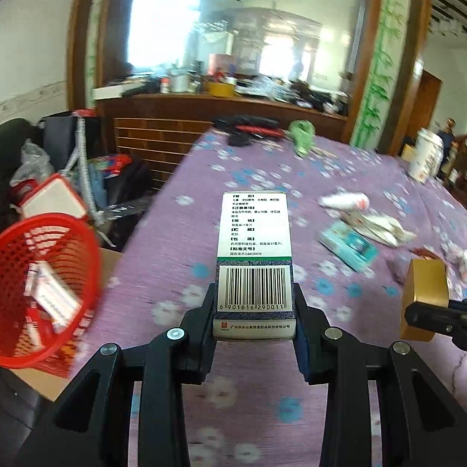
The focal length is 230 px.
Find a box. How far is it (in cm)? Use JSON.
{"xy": [254, 258], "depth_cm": 10.3}
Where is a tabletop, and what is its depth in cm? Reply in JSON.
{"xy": [263, 422], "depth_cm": 13.3}
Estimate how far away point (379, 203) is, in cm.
44.4
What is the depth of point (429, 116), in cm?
341.2
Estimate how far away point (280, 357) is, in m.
0.182
